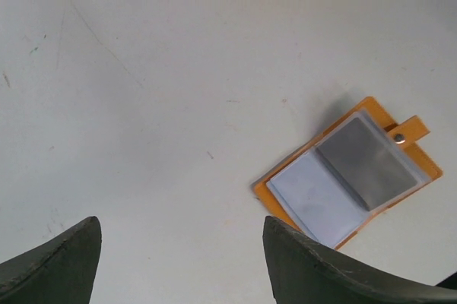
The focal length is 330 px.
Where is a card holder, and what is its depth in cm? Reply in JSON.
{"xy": [361, 166], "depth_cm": 32.7}
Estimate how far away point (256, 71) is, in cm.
37.2
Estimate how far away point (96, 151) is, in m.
0.36
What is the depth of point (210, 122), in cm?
36.4
